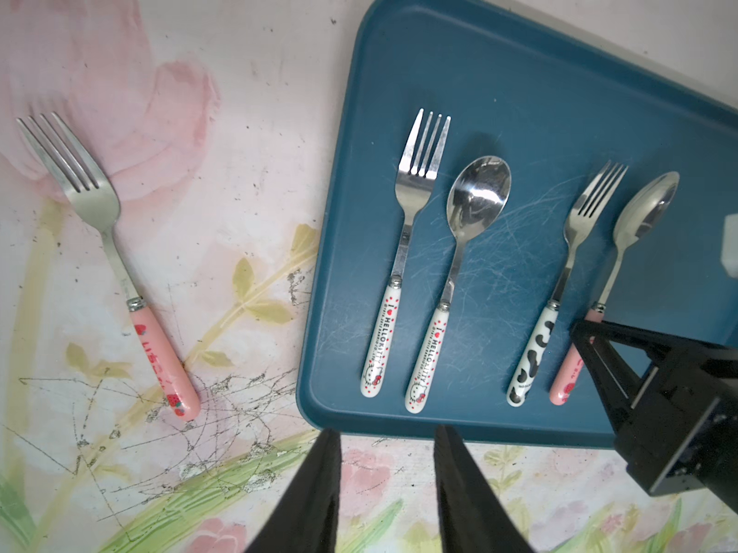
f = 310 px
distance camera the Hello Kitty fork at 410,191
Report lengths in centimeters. 18.7 centimeters
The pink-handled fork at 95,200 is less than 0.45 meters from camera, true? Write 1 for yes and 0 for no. 1
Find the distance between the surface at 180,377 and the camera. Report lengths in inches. 8.3 inches
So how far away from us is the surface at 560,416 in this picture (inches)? 10.6 inches
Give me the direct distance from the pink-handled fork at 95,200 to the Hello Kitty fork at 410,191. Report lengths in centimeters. 17.6 centimeters
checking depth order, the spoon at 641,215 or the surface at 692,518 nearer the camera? The spoon at 641,215
